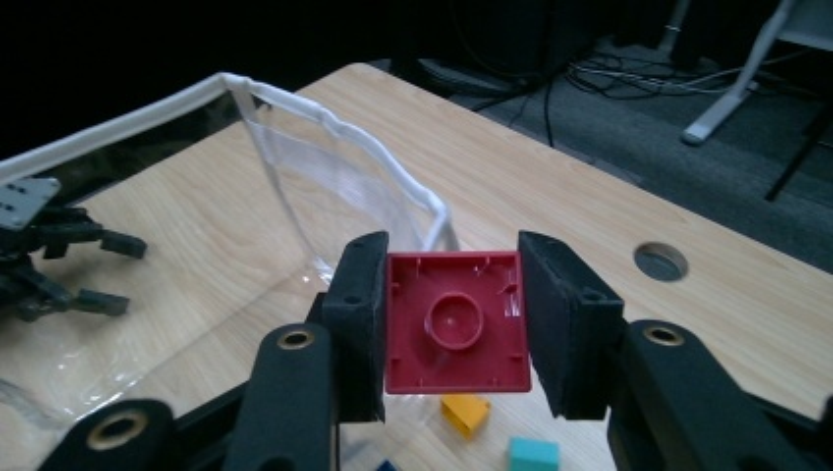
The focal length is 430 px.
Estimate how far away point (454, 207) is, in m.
0.476
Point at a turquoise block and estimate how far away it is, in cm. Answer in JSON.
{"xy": [537, 452], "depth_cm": 27.8}
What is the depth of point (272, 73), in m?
1.499
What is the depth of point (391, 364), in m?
0.092
